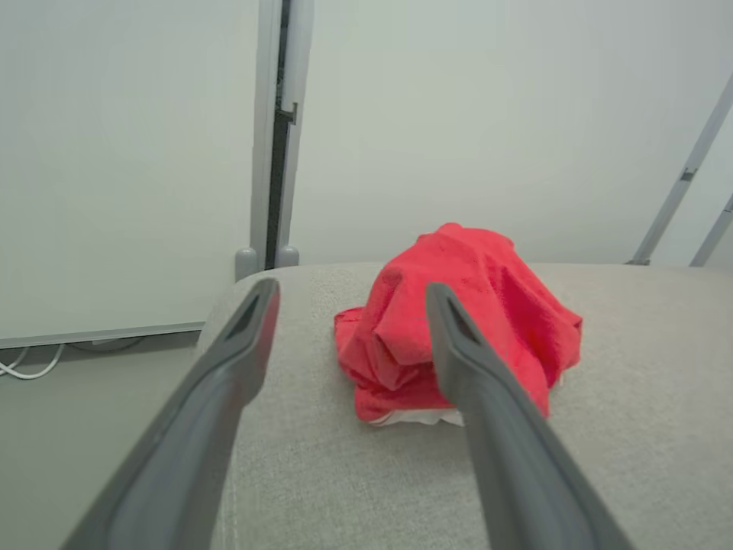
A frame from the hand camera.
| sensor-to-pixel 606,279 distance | 0.531 m |
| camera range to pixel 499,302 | 0.214 m |
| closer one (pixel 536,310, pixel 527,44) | pixel 536,310 |
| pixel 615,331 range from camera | 0.392 m |
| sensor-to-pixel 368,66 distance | 0.599 m |
